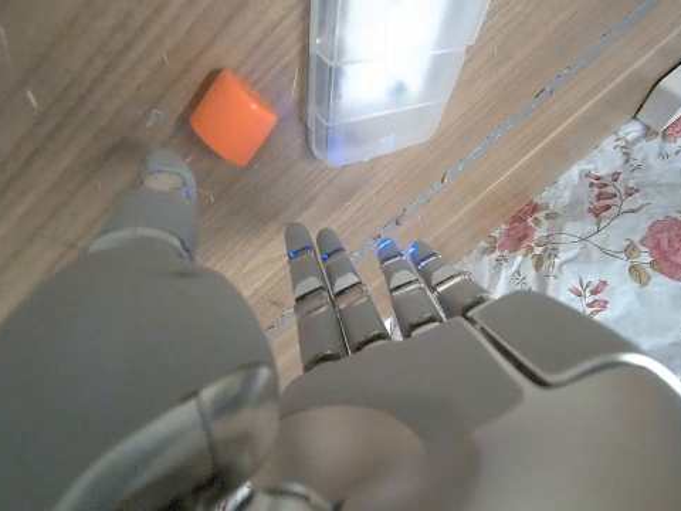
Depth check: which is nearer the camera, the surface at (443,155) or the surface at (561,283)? It's the surface at (443,155).
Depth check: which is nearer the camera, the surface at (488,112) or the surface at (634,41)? It's the surface at (488,112).
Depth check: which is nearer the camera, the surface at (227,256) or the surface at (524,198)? It's the surface at (227,256).
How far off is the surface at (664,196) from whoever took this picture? 413 mm or so.
